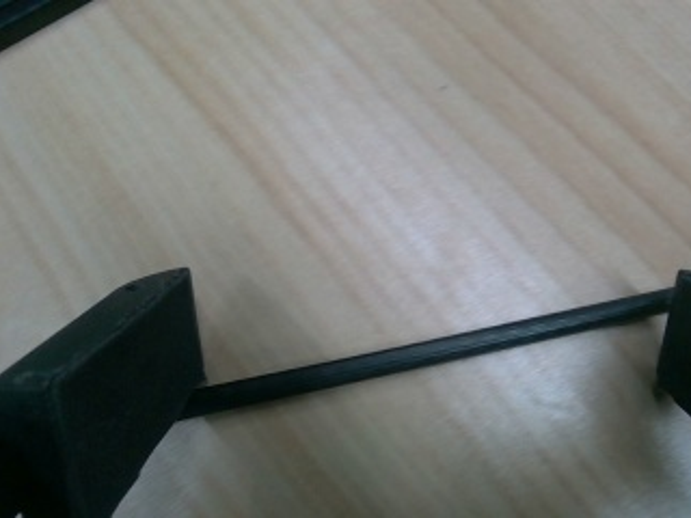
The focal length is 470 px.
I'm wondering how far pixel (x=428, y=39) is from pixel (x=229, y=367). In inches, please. About 3.6 inches
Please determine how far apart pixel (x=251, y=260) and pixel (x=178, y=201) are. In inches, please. About 0.9 inches
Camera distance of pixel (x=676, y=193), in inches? About 3.9 inches
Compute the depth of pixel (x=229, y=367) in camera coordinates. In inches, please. About 3.8 inches
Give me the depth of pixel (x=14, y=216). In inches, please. About 4.4 inches
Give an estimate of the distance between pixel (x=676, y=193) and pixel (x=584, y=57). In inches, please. About 1.6 inches
